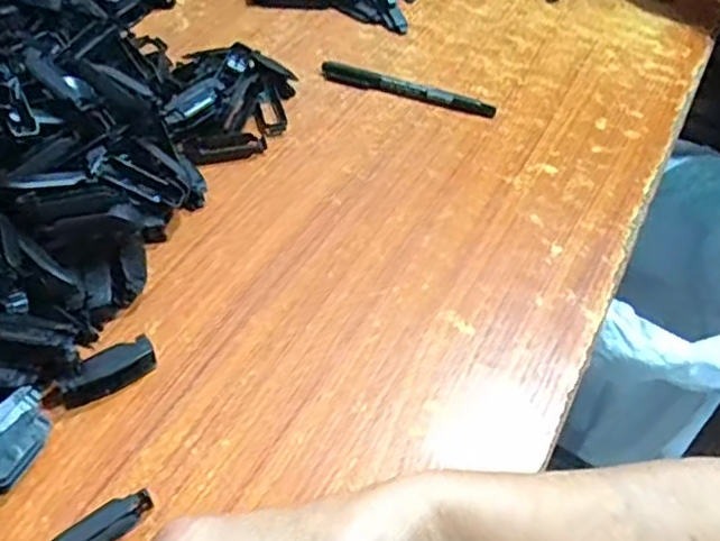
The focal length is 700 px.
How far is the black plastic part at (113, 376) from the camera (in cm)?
36.2
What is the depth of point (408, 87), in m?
0.532
